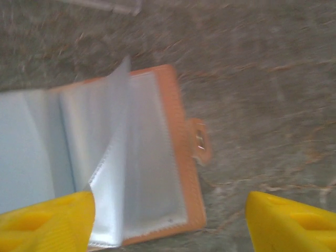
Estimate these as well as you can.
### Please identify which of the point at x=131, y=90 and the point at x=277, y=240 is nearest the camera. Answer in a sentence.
From the camera's viewpoint, the closer of the point at x=131, y=90 and the point at x=277, y=240 is the point at x=277, y=240.

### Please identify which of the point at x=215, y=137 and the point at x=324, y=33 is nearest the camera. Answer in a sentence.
From the camera's viewpoint, the closer of the point at x=215, y=137 and the point at x=324, y=33 is the point at x=215, y=137.

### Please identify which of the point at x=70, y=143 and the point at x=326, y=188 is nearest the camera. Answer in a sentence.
From the camera's viewpoint, the closer of the point at x=70, y=143 and the point at x=326, y=188 is the point at x=70, y=143.

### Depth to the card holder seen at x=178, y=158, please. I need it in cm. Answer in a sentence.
The camera is separated from the card holder seen at x=178, y=158 by 14cm.

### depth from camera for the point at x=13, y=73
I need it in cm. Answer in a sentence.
The z-distance from the camera to the point at x=13, y=73 is 13cm.

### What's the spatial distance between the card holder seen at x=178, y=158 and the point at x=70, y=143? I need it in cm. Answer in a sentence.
The estimated distance from the point at x=70, y=143 to the card holder seen at x=178, y=158 is 7cm.

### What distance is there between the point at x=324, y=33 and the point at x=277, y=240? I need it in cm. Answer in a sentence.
Taking depth into account, the point at x=324, y=33 and the point at x=277, y=240 are 18cm apart.

